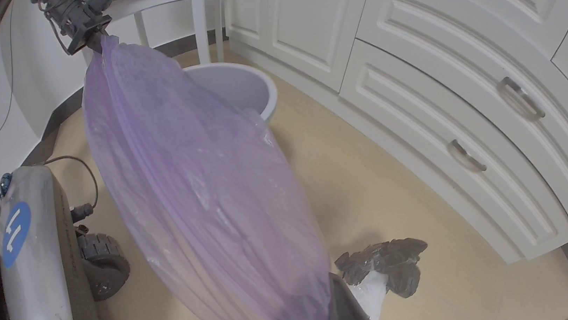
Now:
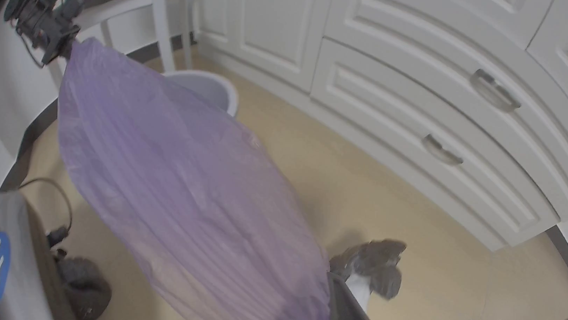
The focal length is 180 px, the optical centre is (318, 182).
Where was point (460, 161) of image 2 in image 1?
[484, 168]
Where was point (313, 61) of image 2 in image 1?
[343, 61]
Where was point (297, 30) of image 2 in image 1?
[329, 31]
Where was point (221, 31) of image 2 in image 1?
[253, 28]
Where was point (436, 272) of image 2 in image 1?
[451, 279]
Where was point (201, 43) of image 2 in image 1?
[232, 39]
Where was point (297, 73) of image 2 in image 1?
[327, 73]
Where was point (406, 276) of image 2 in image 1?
[421, 279]
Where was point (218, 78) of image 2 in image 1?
[258, 72]
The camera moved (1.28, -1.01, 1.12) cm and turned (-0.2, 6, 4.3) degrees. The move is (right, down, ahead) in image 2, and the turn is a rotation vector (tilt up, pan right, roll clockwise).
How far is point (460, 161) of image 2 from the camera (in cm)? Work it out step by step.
In image 1: (484, 168)
Lens distortion: too large to triangulate
Estimated depth: about 36.1 cm
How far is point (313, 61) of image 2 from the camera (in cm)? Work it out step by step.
In image 1: (343, 61)
Lens distortion: too large to triangulate
Estimated depth: about 44.4 cm
